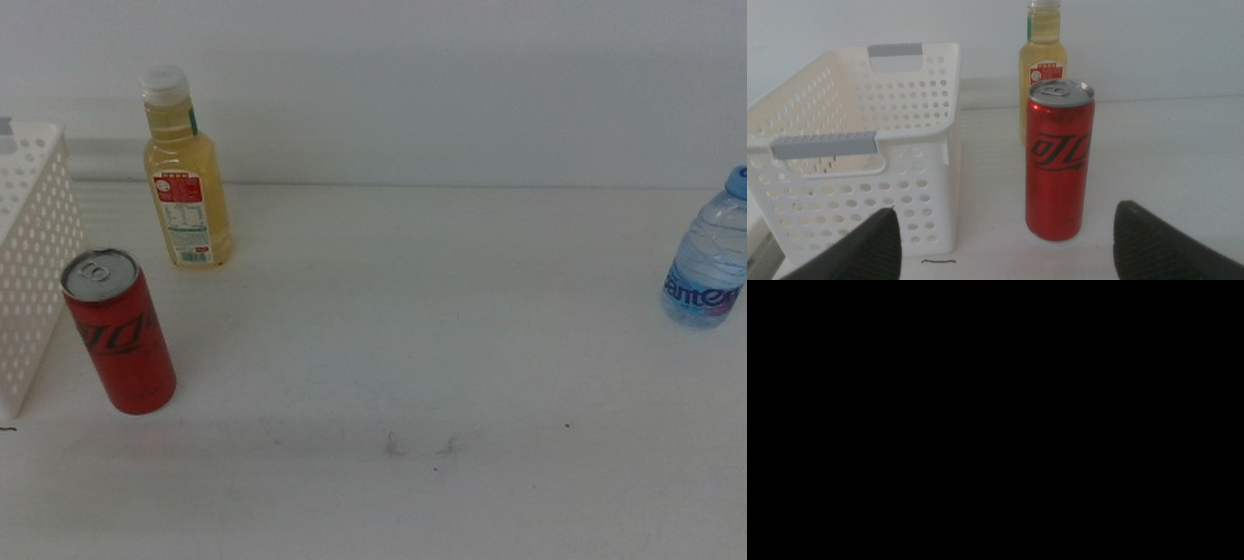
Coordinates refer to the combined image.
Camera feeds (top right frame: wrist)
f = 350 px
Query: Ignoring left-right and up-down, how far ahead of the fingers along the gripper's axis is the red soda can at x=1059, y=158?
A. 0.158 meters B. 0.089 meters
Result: A
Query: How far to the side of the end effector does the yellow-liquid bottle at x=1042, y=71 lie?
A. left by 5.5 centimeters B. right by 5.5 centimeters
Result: B
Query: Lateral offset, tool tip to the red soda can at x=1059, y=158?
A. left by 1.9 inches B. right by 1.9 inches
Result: B
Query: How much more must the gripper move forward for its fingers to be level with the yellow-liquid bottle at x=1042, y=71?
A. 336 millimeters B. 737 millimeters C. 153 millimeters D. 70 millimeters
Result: A
